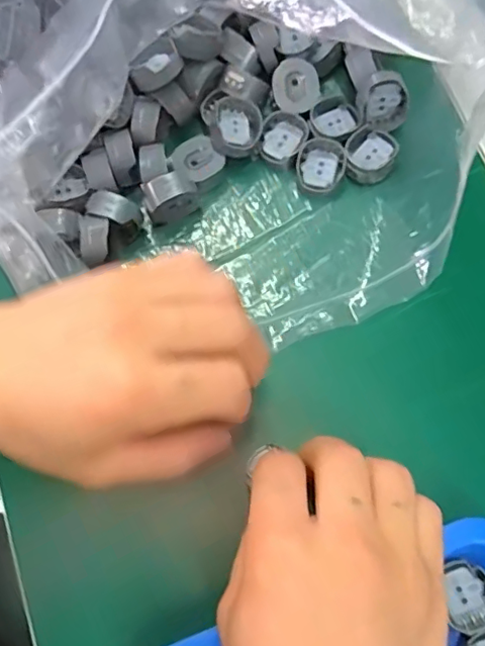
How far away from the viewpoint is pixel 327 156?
0.31m

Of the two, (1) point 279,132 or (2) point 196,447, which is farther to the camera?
(1) point 279,132

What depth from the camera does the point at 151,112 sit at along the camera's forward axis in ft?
1.00

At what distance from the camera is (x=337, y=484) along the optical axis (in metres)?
0.20

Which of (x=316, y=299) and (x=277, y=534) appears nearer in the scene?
(x=277, y=534)

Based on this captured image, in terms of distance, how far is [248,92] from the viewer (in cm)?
31.3

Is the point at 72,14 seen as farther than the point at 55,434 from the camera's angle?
Yes

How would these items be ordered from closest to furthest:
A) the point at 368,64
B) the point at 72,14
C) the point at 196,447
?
the point at 196,447, the point at 72,14, the point at 368,64

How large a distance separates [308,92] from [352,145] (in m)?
0.04

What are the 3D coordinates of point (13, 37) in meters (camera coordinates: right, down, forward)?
(-0.108, -0.134, 0.278)

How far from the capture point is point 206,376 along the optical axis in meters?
0.21

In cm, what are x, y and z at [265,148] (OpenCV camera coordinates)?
(1.2, -9.4, 31.9)

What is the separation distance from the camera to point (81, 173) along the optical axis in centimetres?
30.0

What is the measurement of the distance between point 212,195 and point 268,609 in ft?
0.71

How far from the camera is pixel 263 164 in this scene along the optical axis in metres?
0.32

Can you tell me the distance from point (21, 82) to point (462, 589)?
0.998ft

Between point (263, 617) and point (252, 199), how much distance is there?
0.21 metres

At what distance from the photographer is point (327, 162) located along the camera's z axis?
0.31 m

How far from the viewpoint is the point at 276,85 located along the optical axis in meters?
0.32

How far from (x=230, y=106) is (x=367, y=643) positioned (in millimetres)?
259

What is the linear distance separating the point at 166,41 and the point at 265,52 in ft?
0.18

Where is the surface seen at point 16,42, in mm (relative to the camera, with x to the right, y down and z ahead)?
(-107, -132, 279)

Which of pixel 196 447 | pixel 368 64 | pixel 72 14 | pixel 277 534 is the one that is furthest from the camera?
pixel 368 64
